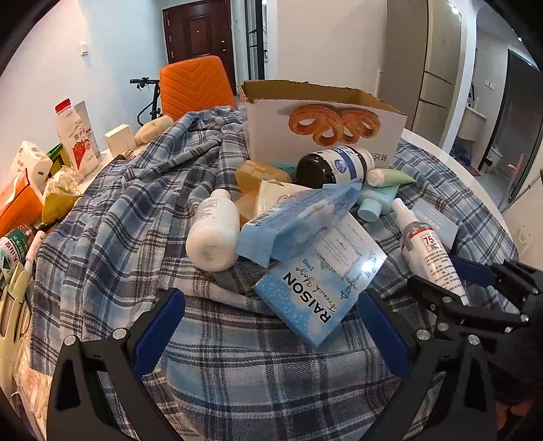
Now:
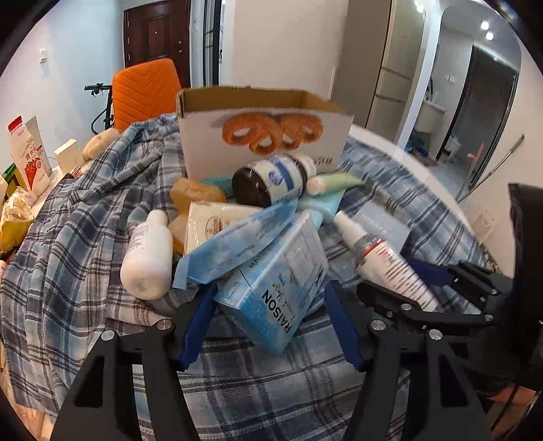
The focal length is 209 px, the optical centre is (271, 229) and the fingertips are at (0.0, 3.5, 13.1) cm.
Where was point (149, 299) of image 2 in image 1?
[212, 270]
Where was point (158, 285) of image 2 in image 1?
[226, 256]
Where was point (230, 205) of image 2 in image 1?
[300, 187]
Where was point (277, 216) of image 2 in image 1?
[344, 200]
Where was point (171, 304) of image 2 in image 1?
[236, 278]
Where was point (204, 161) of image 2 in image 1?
[268, 147]
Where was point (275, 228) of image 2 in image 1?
[341, 211]
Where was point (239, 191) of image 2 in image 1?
[303, 177]
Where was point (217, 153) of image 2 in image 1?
[281, 140]
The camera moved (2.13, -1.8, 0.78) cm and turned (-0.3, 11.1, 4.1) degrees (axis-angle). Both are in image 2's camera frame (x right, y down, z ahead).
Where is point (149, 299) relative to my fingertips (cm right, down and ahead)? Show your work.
Match in image 1: (212, 270)
Lens distortion: too large to triangulate
Depth by eye: about 12.6 cm
Right of the camera: about -8.9 cm
Down from the camera: about 5.1 cm
From the fingertips = (right, down, depth) - fingertips = (-8.9, 5.1, 12.6) - (0.0, 3.5, 13.1) = (-8.9, 1.6, -0.5) cm
Between the fingers? no
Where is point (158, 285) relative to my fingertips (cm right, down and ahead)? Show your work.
Match in image 1: (226, 256)
Lens distortion: too large to triangulate
Depth by eye: about 12.3 cm
Right of the camera: about -7.7 cm
Down from the camera: about 3.8 cm
From the fingertips = (right, down, depth) - fingertips = (-7.7, 3.8, 12.3) - (0.0, 3.5, 13.1) = (-7.7, 0.3, -0.8) cm
Between the fingers? no
